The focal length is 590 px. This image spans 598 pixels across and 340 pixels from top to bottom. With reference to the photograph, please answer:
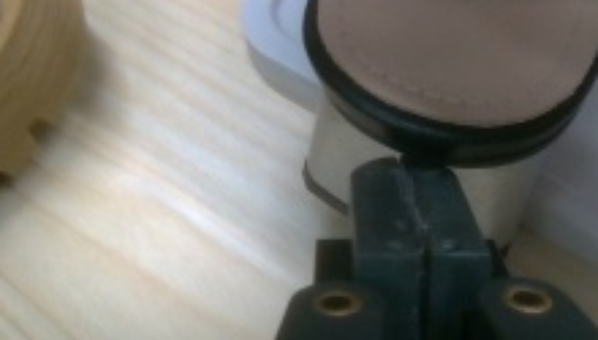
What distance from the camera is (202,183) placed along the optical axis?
0.163 metres

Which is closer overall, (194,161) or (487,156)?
(487,156)

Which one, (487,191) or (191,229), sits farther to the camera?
(191,229)

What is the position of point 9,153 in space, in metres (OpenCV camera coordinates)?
(-0.073, -0.004, 0.156)

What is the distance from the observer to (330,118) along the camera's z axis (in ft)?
0.362

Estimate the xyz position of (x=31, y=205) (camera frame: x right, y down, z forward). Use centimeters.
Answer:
(-7.2, 1.0, 16.6)

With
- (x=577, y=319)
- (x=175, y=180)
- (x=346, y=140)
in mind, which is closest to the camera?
(x=577, y=319)

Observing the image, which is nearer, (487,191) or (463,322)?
(463,322)

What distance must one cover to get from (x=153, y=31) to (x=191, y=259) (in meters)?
0.078

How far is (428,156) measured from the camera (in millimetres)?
93

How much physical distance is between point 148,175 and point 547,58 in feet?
0.353

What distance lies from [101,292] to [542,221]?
0.363 ft

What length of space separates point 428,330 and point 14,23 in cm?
12.3

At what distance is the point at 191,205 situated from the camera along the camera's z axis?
6.31 inches

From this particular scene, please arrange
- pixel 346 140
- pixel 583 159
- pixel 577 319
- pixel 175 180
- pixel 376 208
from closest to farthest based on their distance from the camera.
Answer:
pixel 577 319 < pixel 376 208 < pixel 346 140 < pixel 583 159 < pixel 175 180

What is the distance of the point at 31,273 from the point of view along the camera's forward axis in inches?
6.19

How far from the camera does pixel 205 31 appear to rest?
0.612 feet

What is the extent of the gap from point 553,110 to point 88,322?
118 millimetres

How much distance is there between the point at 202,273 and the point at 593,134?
0.105 m

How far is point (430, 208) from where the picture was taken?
0.084m

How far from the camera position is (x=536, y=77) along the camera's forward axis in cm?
10.7

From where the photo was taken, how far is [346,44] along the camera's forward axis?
9.9 centimetres

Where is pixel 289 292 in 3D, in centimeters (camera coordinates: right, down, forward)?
(-0.2, 3.0, 14.6)
